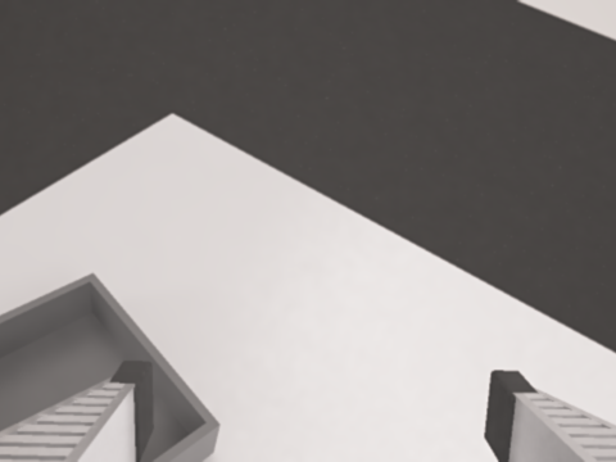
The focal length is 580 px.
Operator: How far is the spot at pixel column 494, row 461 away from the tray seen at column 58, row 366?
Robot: about 0.36 m
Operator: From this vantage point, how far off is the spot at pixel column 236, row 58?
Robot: about 2.68 m
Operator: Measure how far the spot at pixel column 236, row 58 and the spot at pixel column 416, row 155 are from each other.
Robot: about 0.96 m
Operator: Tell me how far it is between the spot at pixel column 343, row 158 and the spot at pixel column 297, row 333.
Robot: about 1.82 m
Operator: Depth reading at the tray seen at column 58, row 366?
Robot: about 0.45 m
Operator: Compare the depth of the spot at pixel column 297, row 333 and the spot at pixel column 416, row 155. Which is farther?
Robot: the spot at pixel column 416, row 155
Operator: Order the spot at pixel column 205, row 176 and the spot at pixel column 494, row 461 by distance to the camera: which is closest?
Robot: the spot at pixel column 494, row 461
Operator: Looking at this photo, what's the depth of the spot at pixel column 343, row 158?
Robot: about 2.29 m
